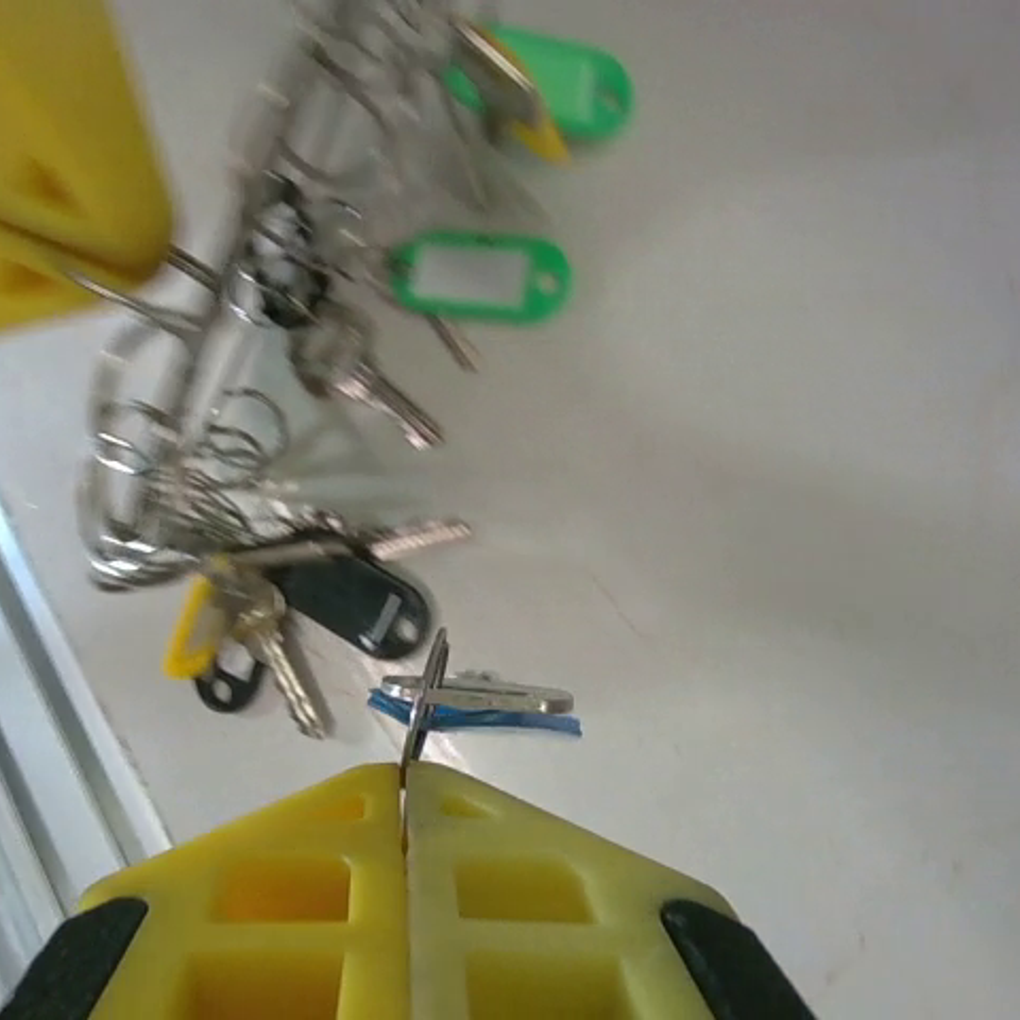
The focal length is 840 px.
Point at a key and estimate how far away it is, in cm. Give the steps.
Pixel: (258, 625)
Opposite edges: (245, 579), (300, 729)
Apparent size = sqrt((300 - 245)^2 + (729 - 579)^2) = 160 px
Physical size ≈ 4.3 cm
Depth = focal length * physical size / apparent size = 840 * 4.3 / 160 = 22.6 cm
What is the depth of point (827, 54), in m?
0.192
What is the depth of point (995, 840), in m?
0.167
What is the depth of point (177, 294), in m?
0.256
